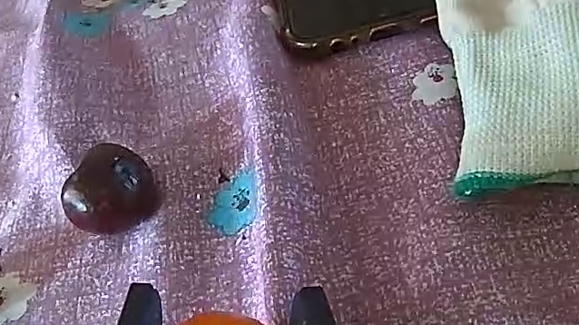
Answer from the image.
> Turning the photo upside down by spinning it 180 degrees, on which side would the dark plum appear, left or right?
right
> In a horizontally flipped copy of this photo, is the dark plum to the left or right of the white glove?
right
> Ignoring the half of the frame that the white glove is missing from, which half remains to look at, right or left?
right
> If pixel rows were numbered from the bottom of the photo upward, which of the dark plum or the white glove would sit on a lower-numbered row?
the dark plum
